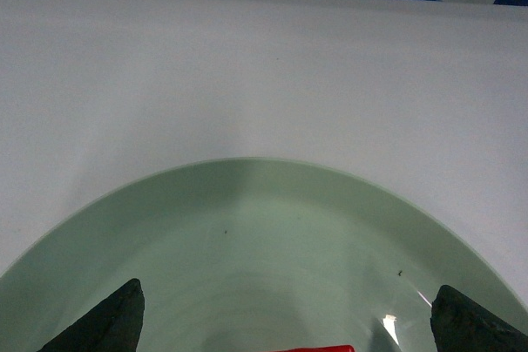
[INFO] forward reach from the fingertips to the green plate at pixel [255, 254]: 0.031 m
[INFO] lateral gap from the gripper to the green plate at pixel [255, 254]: left by 0.008 m
